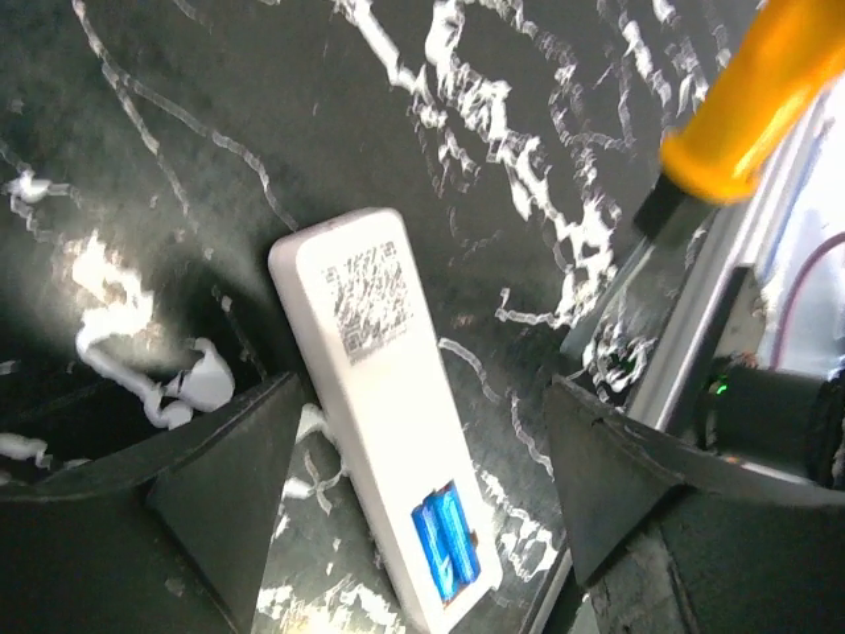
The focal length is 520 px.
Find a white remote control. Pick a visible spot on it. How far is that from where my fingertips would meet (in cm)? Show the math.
Where the fingertips would meet: at (417, 388), depth ≈ 14.9 cm
White remote control: at (384, 398), depth ≈ 15.1 cm
Forward = object depth − fingertip depth = 15.1 − 14.9 = 0.2 cm
Right of the fingertips ≈ -1.0 cm
Down from the fingertips ≈ 0.3 cm
Total distance = √(forward² + right² + down²) = √(0.2² + (-1.0)² + 0.3²) = 1.1 cm
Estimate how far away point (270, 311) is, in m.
0.15
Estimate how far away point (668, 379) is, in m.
0.33
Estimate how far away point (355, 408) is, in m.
0.15
